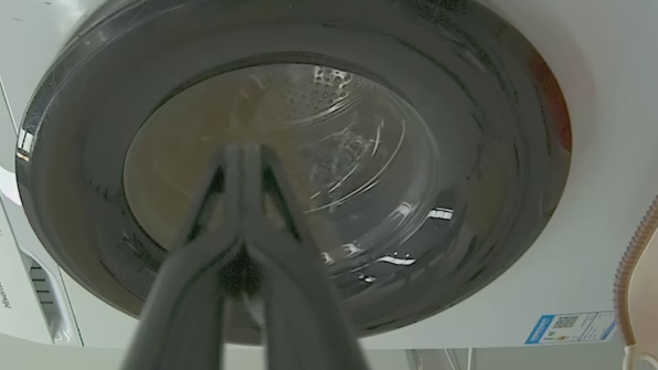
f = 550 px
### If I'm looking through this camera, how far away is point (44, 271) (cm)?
59.8 centimetres

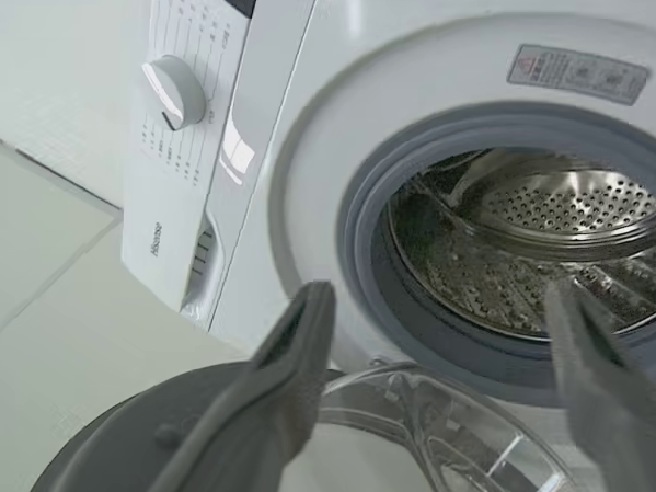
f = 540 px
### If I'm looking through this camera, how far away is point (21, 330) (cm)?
113.7 centimetres

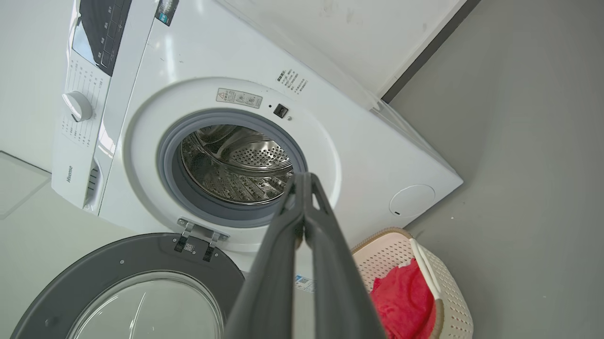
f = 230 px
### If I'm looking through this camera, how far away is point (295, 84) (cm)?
40.7 centimetres

